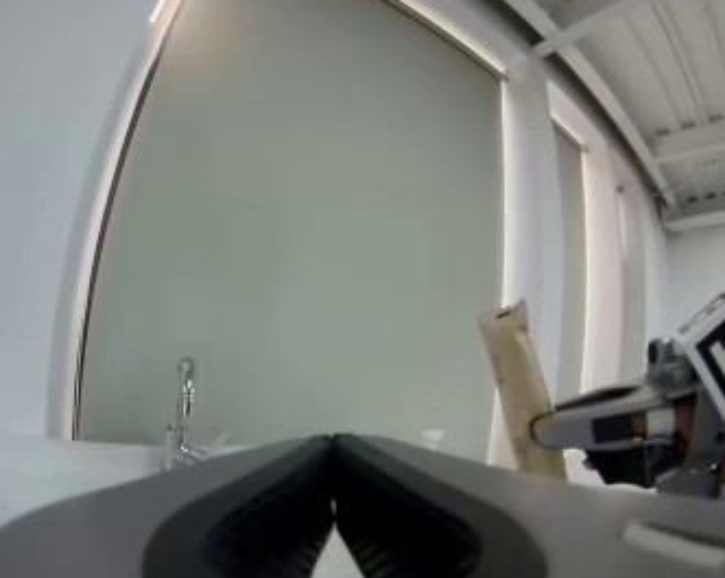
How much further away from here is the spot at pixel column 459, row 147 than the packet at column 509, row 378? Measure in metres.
~1.07 m.
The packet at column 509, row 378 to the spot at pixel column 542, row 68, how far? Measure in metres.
~2.07 m.
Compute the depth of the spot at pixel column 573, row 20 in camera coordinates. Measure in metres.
~1.32 m.
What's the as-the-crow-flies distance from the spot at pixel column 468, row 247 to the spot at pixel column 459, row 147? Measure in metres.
~0.44 m.
